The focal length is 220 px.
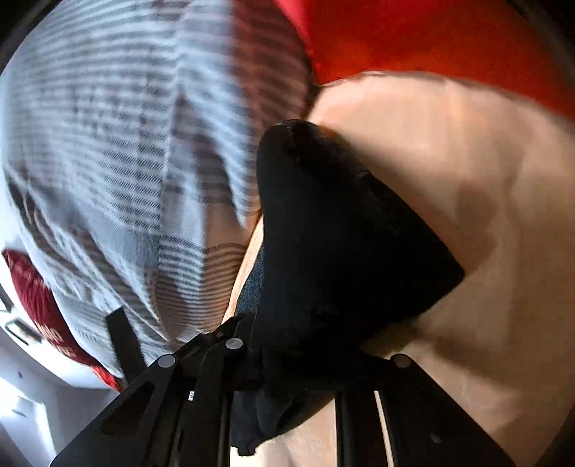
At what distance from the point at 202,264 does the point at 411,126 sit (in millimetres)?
241

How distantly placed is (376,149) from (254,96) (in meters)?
0.098

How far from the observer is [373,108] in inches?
4.22

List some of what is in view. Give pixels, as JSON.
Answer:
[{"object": "dark pants", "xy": [341, 234]}]

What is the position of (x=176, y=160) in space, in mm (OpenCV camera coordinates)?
(-93, -73, 165)

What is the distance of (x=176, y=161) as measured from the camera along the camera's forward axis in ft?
0.543

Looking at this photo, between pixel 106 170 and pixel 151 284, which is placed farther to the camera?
pixel 151 284

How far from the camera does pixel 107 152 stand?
15.1 cm

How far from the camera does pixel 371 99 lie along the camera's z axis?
0.108 metres

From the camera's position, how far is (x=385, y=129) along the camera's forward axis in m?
0.103

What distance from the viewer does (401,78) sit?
8.6 centimetres

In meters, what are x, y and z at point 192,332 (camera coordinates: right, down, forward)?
(-0.167, 0.161, 0.356)

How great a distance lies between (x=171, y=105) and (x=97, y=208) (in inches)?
6.31

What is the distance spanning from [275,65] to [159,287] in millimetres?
286

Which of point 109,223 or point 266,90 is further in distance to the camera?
point 109,223

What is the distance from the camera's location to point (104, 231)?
0.208 metres

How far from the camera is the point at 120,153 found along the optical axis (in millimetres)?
153

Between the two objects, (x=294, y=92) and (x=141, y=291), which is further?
(x=141, y=291)
